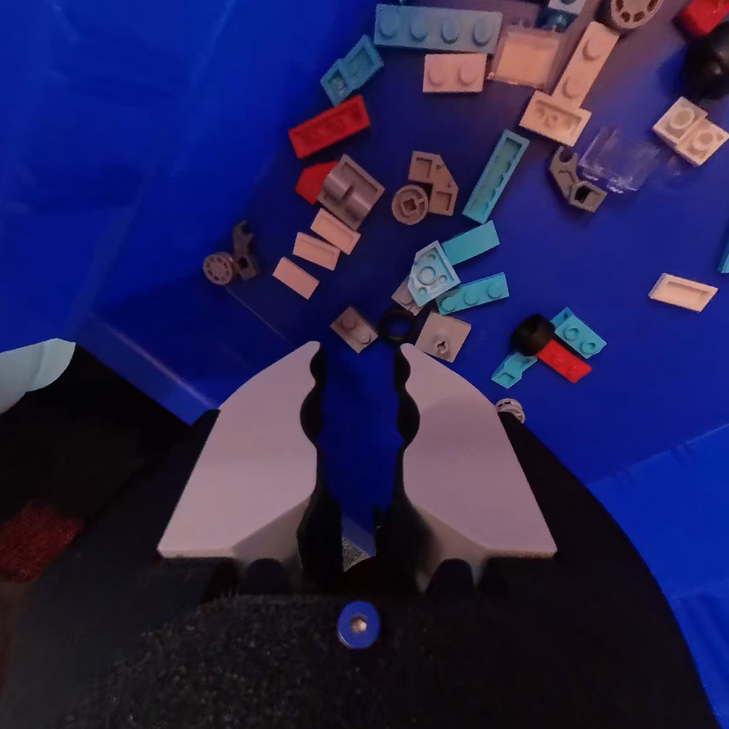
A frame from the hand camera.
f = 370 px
Query: Now determine: the point at (546, 208) or the point at (692, 437), which is farther from the camera?
Result: The point at (692, 437).
Query: Let me check the distance from the point at (546, 208) to the point at (649, 51).
Result: ~4.0 centimeters.
Query: distance camera the point at (539, 552)
Result: ~6.3 centimeters.
Query: Tell me the distance from the viewpoint to the point at (649, 51).
Result: ~9.5 centimeters.
Query: What's the depth of the point at (537, 517) in this frame?
Result: ~6.8 centimeters.
Query: Give the depth of the point at (629, 178) relative to the camera.
Result: ~10.1 centimeters.
Query: Could you estimate how far the point at (421, 130) is from the camera?
Result: ~11.1 centimeters.
Query: Measure the point at (537, 517) to the point at (629, 178), straight line.
Result: ~9.5 centimeters.
